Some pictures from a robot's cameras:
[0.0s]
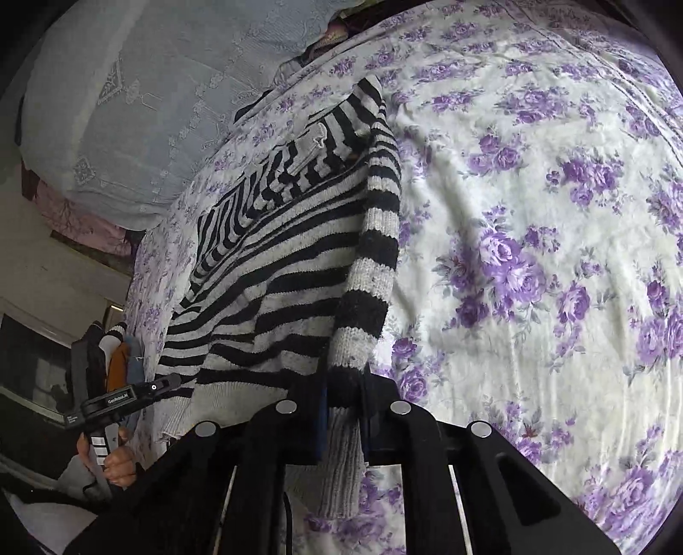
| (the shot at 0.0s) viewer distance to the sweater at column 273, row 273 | 22 centimetres |
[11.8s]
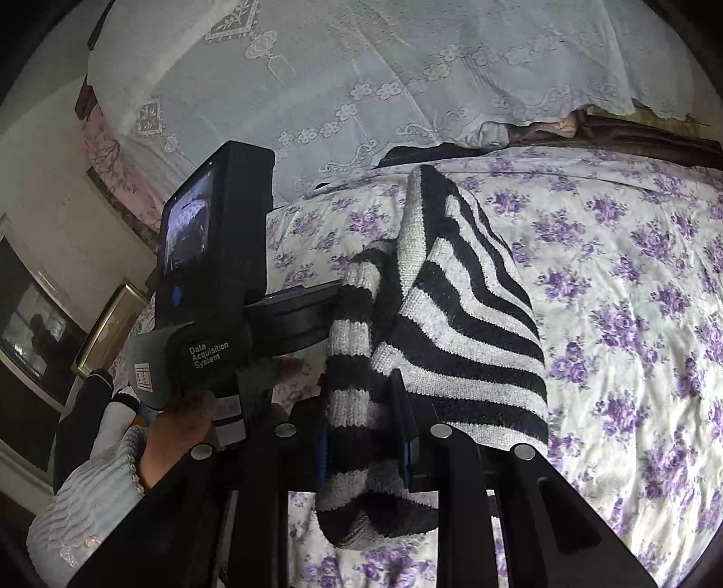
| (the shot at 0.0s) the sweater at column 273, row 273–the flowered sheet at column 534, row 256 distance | 19 centimetres |
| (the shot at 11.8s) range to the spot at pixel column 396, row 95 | 45 centimetres |
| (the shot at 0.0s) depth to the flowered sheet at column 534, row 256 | 11 centimetres |
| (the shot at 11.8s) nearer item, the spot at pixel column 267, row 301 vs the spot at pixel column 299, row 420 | the spot at pixel column 299, row 420 |
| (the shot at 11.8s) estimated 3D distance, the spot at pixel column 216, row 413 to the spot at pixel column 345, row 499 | 6 centimetres |
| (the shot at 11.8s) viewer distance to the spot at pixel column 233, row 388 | 9 centimetres |
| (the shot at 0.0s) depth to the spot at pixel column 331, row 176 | 25 centimetres |
